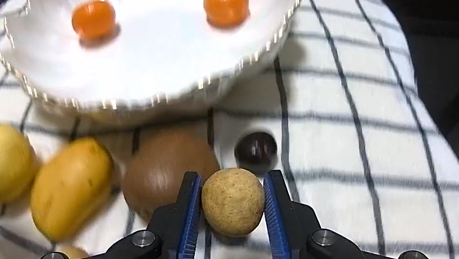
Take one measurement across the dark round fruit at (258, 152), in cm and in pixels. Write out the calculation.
Physical size ≈ 3.0 cm
Endpoints: (237, 142), (276, 160)
Size in the image = √((276 − 237)² + (160 − 142)²) = 43 px
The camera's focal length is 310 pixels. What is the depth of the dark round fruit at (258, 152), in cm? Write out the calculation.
Distance = focal length × physical size / size in the image = 310 × 3.0 / 43 = 21.6 cm
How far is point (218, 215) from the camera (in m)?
0.109
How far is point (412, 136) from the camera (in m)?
0.227
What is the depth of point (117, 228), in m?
0.184
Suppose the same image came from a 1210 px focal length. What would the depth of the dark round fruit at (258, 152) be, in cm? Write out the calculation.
Distance = focal length × physical size / size in the image = 1210 × 3.0 / 43 = 84.4 cm
